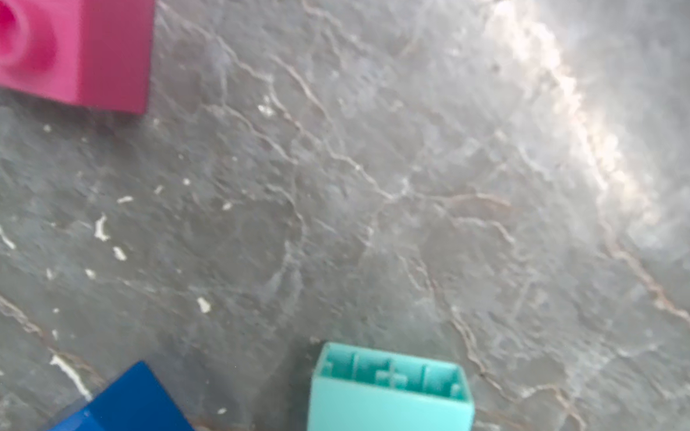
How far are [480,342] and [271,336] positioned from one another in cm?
4.8

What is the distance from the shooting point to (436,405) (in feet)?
0.24

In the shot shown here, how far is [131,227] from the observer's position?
90 millimetres

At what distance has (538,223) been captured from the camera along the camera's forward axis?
7.8 cm

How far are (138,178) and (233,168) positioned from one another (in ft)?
0.07

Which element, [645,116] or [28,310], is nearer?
[645,116]

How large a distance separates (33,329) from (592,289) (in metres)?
0.13

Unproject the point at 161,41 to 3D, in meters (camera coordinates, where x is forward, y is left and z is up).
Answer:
(0.083, 0.036, 0.032)

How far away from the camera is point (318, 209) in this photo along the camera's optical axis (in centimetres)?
8.4

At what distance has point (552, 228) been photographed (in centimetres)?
7.8

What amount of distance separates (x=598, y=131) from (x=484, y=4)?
0.102ft

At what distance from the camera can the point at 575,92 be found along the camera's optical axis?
7.4cm

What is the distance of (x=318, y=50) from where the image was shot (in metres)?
0.08

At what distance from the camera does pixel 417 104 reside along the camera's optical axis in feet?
0.26

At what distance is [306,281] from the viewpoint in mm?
86

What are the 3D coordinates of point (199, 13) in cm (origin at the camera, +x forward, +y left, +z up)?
(8.1, 2.8, 3.6)

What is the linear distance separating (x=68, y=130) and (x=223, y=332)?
52 mm

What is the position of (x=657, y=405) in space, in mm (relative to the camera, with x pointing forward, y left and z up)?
(80, -70, -40)

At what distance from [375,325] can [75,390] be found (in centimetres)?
7.9
